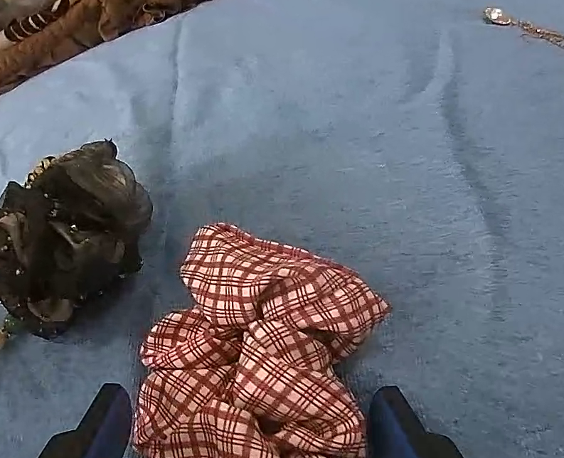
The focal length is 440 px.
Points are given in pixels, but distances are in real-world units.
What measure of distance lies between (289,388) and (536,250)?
109mm

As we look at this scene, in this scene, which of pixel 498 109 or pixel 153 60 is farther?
pixel 153 60

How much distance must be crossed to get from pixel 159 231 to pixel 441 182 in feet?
0.428

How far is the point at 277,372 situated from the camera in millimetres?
109

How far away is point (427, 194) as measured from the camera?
177 millimetres

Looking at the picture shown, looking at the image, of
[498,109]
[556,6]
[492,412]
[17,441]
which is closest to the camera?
[492,412]

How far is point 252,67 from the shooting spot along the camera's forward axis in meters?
0.288

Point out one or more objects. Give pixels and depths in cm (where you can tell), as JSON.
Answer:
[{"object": "red plaid scrunchie", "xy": [257, 375], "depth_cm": 10.8}, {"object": "thin chain pendant", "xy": [535, 30]}, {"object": "grey-black chiffon scrunchie", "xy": [57, 241], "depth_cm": 13.6}]

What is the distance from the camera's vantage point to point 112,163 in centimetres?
15.8

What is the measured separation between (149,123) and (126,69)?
115mm

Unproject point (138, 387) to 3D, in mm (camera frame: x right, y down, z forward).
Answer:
(-53, 59, 149)

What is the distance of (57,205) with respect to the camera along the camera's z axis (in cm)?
13.7

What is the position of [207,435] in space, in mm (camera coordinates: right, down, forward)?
(-19, 53, 102)

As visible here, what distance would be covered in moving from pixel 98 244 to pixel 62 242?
13 mm

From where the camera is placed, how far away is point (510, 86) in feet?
0.707

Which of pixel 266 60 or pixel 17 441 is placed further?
pixel 266 60

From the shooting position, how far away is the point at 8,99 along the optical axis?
409 millimetres

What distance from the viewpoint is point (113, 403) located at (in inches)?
3.89
